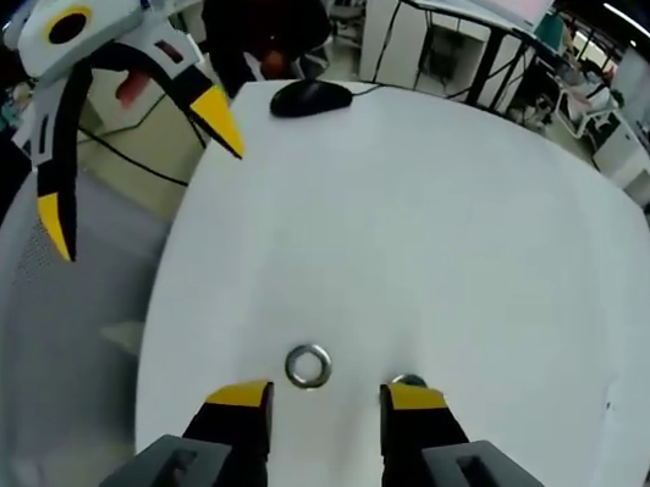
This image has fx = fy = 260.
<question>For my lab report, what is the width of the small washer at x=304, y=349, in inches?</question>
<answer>1.3 inches</answer>
